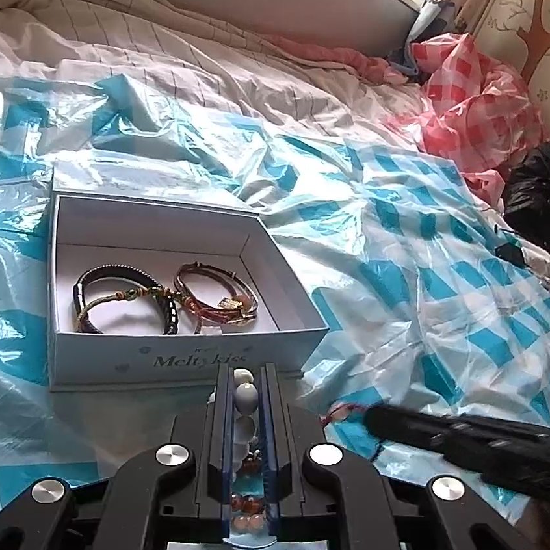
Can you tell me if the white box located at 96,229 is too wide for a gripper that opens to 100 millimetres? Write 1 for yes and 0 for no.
1

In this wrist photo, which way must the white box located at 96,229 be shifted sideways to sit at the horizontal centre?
right

